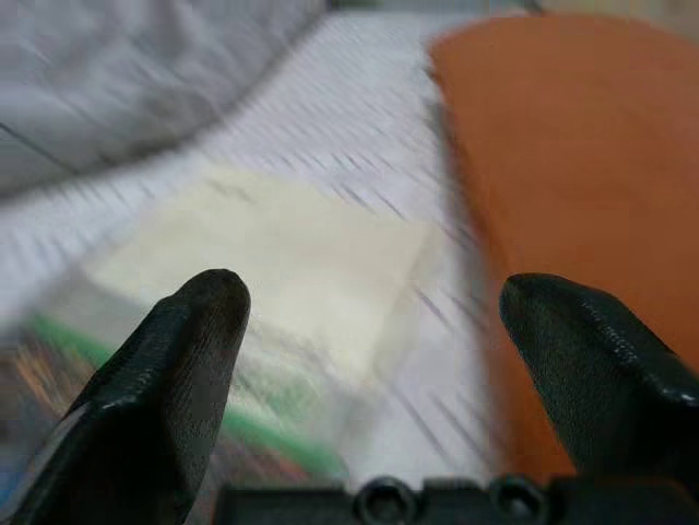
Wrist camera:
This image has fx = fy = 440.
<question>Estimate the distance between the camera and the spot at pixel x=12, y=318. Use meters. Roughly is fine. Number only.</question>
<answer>0.26</answer>
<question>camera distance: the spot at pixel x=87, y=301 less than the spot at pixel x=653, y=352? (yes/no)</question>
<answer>no</answer>
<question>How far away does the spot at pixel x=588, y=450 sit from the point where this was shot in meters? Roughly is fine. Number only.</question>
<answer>0.07</answer>
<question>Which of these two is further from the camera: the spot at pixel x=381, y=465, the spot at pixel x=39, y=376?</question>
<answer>spot at pixel x=39, y=376</answer>
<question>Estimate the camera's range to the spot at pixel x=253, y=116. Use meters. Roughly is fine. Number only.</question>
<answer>0.49</answer>
